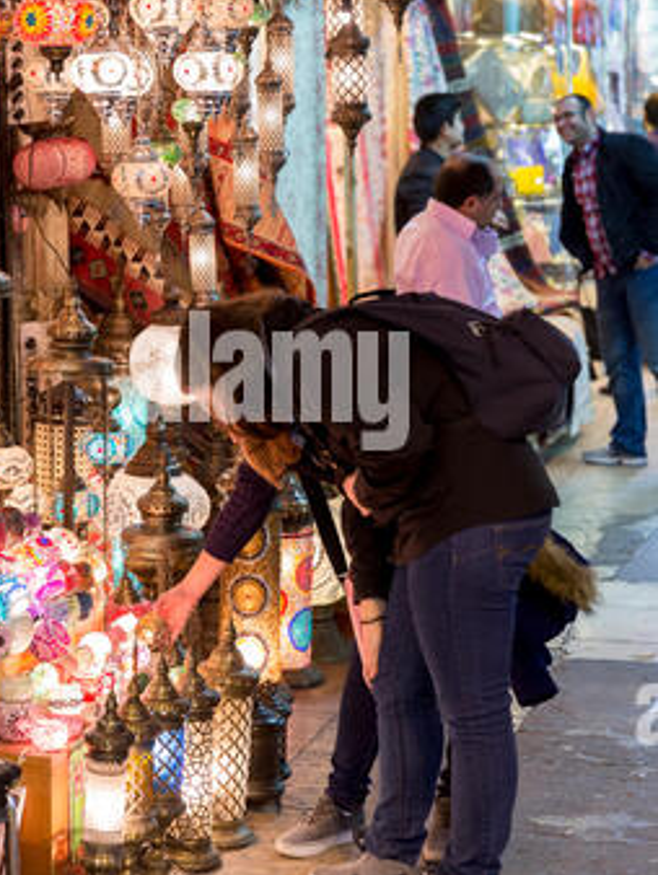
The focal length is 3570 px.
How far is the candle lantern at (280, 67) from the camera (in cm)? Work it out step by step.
Edge pixels: (281, 9), (285, 115)
Actual size ≈ 32.8 cm
Size in pixels = √((285 - 281)² + (115 - 9)²) = 106 px
Distance = focal length · actual size / size in pixels = 3570 · 32.8 / 106 = 1104.7 cm
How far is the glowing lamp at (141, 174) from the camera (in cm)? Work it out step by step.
Edge pixels: (141, 143), (141, 205)
Actual size ≈ 15.8 cm
Size in pixels = 205 - 143 = 62 px
Distance = focal length · actual size / size in pixels = 3570 · 15.8 / 62 = 909.8 cm
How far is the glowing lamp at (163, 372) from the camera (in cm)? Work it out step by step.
Edge pixels: (152, 324), (165, 409)
Actual size ≈ 22.3 cm
Size in pixels = √((165 - 152)² + (409 - 324)²) = 86 px
Distance = focal length · actual size / size in pixels = 3570 · 22.3 / 86 = 925.7 cm
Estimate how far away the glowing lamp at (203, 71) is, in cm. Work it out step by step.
Edge pixels: (237, 51), (196, 107)
Actual size ≈ 17.9 cm
Size in pixels = √((237 - 196)² + (107 - 51)²) = 69 px
Distance = focal length · actual size / size in pixels = 3570 · 17.9 / 69 = 926.1 cm
